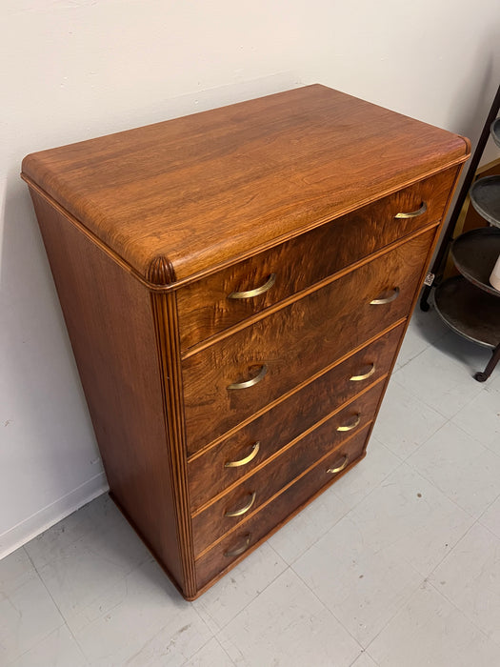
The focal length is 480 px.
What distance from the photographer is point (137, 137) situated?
835 millimetres

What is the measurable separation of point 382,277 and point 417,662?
3.15 feet

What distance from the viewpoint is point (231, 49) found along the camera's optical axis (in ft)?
3.15

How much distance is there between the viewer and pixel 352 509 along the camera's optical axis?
4.80 ft

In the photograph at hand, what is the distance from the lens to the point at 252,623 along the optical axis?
122 cm

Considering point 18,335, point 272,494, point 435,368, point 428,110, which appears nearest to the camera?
point 18,335

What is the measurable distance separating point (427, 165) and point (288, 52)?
467mm

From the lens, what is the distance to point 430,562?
1359 millimetres

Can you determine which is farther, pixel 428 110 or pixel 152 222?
pixel 428 110

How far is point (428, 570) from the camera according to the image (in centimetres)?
134

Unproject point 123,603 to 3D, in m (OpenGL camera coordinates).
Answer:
(-0.32, -0.69, -1.23)

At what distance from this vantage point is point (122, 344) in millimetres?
784

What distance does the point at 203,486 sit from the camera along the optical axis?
0.91m

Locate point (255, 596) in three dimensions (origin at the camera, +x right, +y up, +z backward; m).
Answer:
(0.01, -0.69, -1.26)

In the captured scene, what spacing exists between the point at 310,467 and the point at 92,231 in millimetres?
876

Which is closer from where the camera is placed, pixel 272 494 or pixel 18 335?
pixel 18 335

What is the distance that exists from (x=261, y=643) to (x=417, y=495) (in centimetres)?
65

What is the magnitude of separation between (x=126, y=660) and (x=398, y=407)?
1154mm

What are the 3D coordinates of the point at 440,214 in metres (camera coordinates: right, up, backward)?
(0.38, 0.24, -0.97)

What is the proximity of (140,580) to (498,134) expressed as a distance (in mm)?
1688

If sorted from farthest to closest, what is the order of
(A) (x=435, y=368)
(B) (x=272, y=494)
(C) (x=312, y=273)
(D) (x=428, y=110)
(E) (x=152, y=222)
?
(A) (x=435, y=368) > (D) (x=428, y=110) > (B) (x=272, y=494) > (C) (x=312, y=273) > (E) (x=152, y=222)

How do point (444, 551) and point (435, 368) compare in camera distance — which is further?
point (435, 368)

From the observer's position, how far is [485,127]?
1658mm
